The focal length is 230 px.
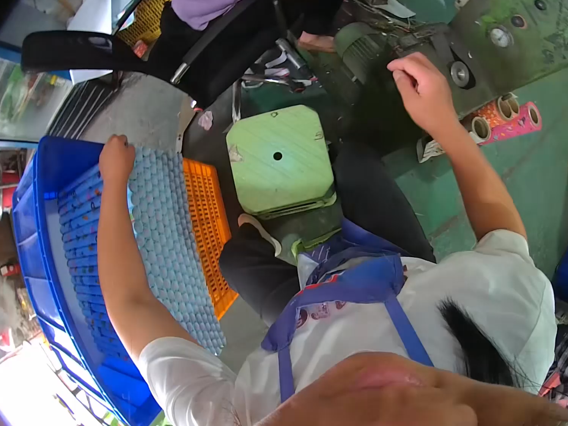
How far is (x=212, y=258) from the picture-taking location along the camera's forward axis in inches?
35.71

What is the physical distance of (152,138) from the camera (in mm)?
1198

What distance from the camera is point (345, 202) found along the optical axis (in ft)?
1.921

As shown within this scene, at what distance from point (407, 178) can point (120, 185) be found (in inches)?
50.16

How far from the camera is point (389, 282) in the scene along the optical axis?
253 millimetres

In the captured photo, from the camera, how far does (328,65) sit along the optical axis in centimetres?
90.5

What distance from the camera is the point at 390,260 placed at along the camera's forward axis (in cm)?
29.8

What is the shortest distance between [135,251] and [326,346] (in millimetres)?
317

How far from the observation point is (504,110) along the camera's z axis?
53.2 cm

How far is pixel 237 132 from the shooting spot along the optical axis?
64.6 cm

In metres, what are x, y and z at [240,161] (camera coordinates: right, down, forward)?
(-0.125, -0.149, 0.655)

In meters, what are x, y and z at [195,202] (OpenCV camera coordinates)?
(-0.355, -0.044, 0.889)

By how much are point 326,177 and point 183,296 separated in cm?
50.3

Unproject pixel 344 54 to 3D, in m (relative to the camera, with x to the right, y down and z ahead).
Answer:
(0.233, -0.665, 0.788)

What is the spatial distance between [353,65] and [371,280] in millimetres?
889

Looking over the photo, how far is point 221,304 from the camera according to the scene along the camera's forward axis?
2.921 ft
